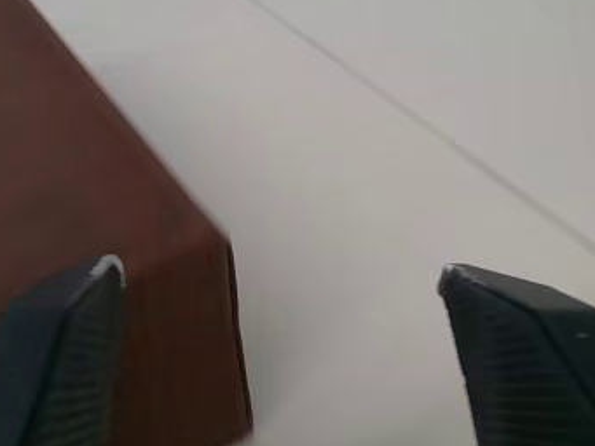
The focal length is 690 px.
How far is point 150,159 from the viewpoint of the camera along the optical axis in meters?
0.145

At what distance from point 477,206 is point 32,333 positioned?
0.613 ft

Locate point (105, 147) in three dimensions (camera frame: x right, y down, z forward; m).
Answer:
(-0.043, -0.017, 0.149)

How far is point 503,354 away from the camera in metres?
0.085

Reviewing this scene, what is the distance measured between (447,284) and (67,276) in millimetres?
56

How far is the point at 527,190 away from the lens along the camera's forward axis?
240 mm

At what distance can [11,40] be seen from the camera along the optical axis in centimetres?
18.6

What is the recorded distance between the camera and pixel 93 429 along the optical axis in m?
0.079

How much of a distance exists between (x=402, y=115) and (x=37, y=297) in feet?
0.689

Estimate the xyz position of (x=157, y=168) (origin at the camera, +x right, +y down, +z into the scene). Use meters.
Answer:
(-0.030, -0.012, 0.142)

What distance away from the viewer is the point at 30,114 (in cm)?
16.0

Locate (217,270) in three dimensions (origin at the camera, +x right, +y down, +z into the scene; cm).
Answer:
(-1.6, 0.9, 13.3)

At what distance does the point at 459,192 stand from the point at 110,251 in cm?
14.6

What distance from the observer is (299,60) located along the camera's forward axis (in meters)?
0.304

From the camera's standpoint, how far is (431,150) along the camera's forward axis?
0.254 meters

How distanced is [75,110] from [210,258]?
0.059m

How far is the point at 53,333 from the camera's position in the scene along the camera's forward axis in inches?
2.76
